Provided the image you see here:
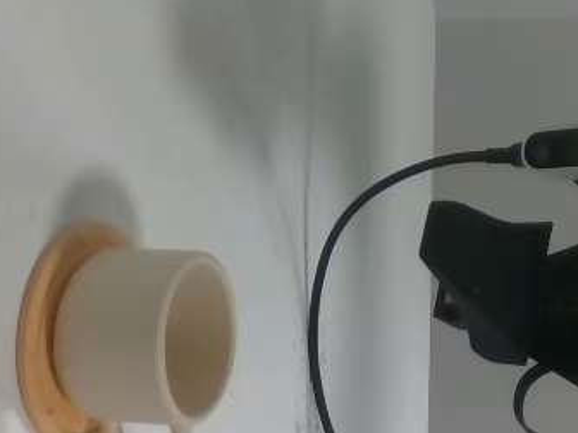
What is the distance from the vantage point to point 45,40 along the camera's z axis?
0.338m

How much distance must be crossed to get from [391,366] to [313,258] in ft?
0.639

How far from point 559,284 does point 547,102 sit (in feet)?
1.903

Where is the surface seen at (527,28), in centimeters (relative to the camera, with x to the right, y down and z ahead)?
(21.2, -16.8, 91.6)

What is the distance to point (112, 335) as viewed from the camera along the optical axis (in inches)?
13.12

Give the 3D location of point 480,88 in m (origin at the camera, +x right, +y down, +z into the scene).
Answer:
(0.172, -0.115, 0.927)

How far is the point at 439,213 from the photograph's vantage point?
36.8cm

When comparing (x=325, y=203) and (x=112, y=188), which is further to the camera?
(x=325, y=203)

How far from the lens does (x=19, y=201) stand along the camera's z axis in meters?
0.328

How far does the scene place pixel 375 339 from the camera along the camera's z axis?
70.2 cm

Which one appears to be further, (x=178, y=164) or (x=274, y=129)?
(x=274, y=129)

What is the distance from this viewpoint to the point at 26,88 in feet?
1.080

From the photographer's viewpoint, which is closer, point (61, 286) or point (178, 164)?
point (61, 286)

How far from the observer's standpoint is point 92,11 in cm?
36.3

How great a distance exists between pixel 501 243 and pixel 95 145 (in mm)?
145

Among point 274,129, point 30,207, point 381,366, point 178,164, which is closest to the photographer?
point 30,207

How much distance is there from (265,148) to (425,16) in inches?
13.64

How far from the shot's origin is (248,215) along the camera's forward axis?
0.490m

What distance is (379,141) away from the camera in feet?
2.289

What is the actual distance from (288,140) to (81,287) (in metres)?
0.208

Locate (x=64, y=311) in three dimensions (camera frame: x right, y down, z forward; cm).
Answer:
(-7.1, 3.0, 34.2)

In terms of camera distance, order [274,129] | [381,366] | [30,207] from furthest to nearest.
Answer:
[381,366] → [274,129] → [30,207]

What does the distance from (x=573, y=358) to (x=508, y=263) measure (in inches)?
1.55
